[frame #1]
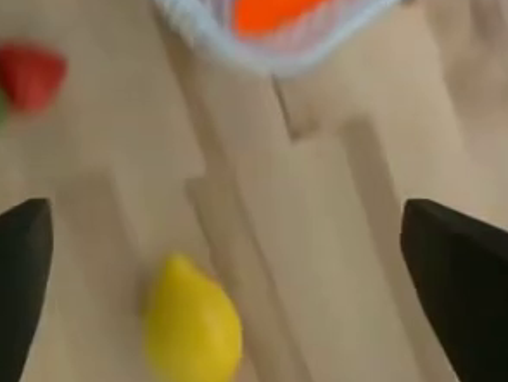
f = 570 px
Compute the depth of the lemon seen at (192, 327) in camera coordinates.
235 mm from the camera.
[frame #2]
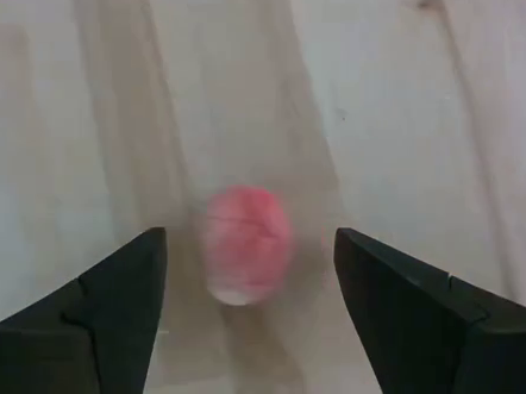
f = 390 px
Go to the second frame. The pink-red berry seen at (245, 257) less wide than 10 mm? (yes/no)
no
